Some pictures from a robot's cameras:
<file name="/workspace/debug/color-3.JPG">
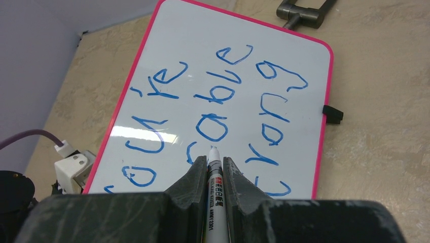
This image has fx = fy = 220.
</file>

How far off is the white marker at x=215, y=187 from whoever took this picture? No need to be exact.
0.11m

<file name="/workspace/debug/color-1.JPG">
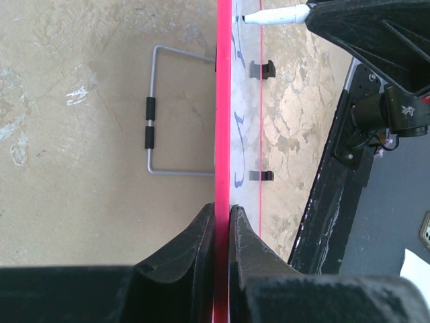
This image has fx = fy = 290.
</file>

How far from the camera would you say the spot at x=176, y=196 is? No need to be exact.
0.36m

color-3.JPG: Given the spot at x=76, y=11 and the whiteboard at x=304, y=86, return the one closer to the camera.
the whiteboard at x=304, y=86

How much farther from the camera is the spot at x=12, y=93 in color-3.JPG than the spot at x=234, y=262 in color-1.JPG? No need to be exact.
0.59m

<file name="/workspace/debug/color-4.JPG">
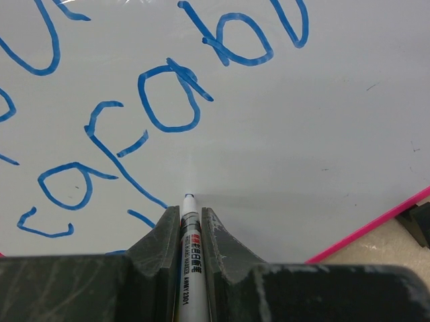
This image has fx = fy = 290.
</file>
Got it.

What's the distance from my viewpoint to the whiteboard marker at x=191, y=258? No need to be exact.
0.10m

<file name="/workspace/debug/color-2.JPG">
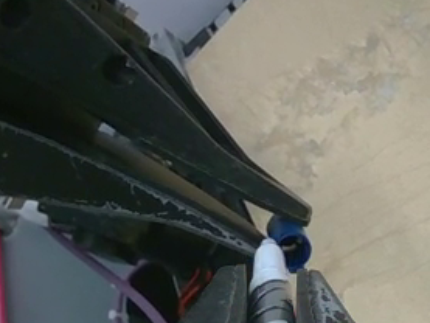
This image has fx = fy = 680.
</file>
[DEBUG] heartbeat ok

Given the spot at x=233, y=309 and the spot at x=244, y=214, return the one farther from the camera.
the spot at x=244, y=214

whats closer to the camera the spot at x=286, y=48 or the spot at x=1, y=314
the spot at x=286, y=48

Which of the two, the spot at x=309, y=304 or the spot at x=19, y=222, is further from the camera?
the spot at x=19, y=222

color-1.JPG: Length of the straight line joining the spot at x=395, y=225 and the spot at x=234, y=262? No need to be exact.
0.62m

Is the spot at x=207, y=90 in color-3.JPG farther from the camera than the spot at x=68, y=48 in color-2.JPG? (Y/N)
Y

